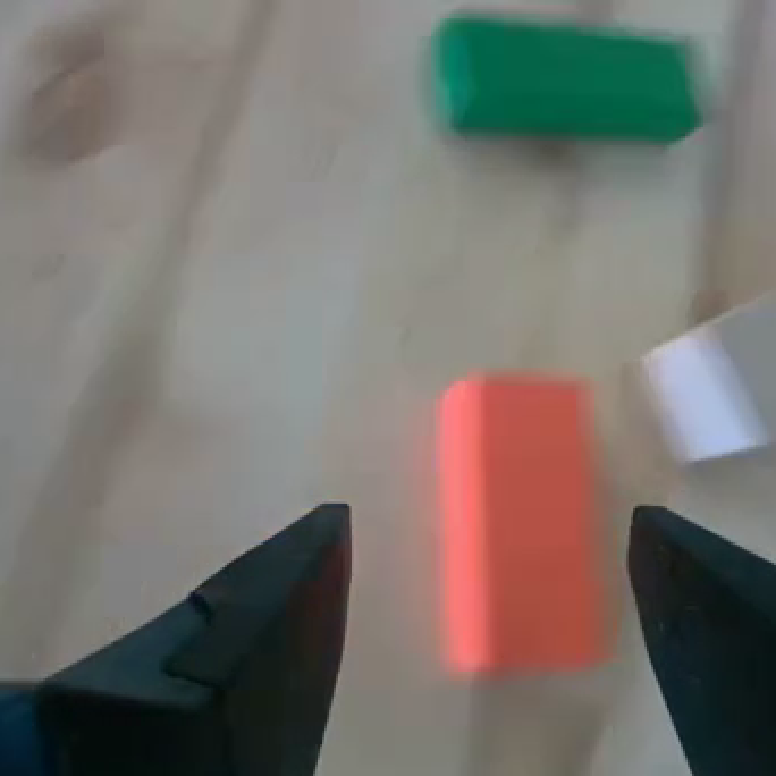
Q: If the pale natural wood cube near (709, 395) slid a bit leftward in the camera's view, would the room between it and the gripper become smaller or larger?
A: smaller
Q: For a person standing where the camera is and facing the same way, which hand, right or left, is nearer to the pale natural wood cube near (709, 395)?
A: right
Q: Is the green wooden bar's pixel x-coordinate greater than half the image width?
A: yes
